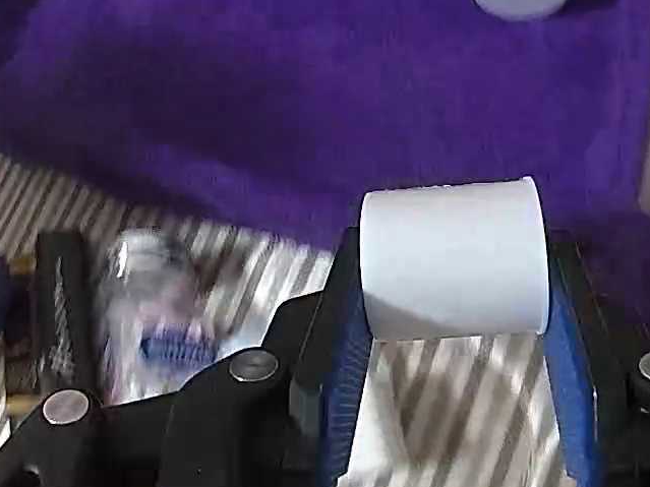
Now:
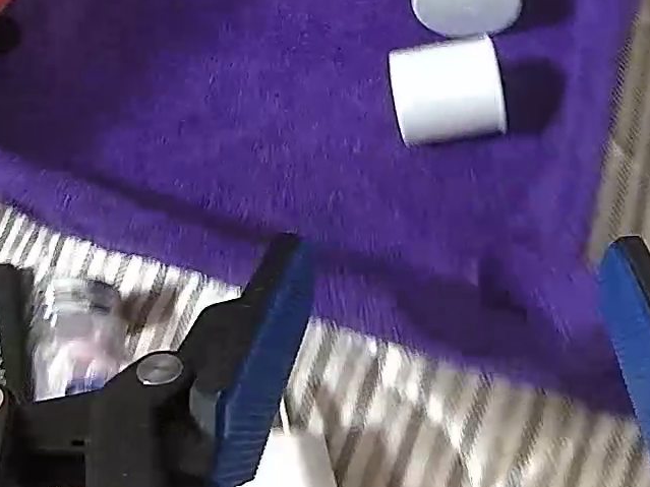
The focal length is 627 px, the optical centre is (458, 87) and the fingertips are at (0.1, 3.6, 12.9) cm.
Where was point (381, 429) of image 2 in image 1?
[446, 376]
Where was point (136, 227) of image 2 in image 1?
[206, 188]
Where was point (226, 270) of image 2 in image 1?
[296, 229]
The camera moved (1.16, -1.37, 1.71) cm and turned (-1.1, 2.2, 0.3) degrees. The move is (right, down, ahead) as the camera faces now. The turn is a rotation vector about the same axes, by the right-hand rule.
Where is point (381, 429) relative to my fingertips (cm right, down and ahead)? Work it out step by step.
In image 1: (446, 376)
Lens distortion: too large to triangulate
Estimated depth ≈ 15.8 cm
Right of the camera ≈ -2.2 cm
Down from the camera ≈ 9.7 cm
From the fingertips = (right, down, depth) − fingertips = (-2.2, 9.7, 15.8) − (0.1, 3.6, 12.9) = (-2.3, 6.1, 2.9) cm
Between the fingers? no
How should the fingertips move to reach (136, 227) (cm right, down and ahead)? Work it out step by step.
In image 1: (206, 188)
Lens distortion: too large to triangulate
Estimated depth ≈ 15.6 cm
Right of the camera ≈ -9.0 cm
Down from the camera ≈ 3.9 cm
From the fingertips = (right, down, depth) − fingertips = (-9.0, 3.9, 15.6) − (0.1, 3.6, 12.9) = (-9.1, 0.3, 2.7) cm
Between the fingers? no
